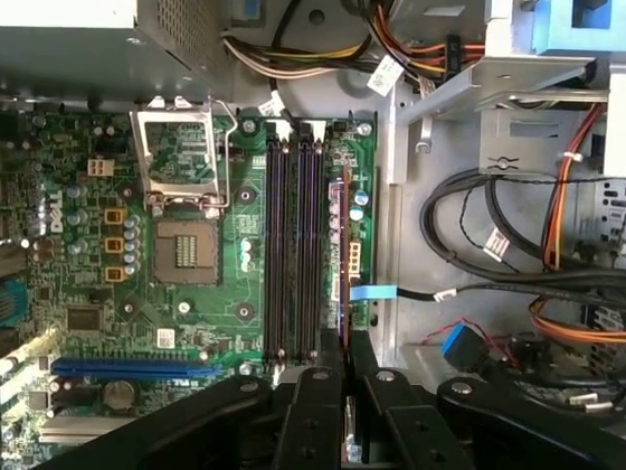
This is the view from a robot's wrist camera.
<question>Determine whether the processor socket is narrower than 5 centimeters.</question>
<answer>yes</answer>
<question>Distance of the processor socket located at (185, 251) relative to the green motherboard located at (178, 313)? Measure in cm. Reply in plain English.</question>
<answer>distance from the green motherboard to the processor socket is roughly 4.2 centimeters</answer>
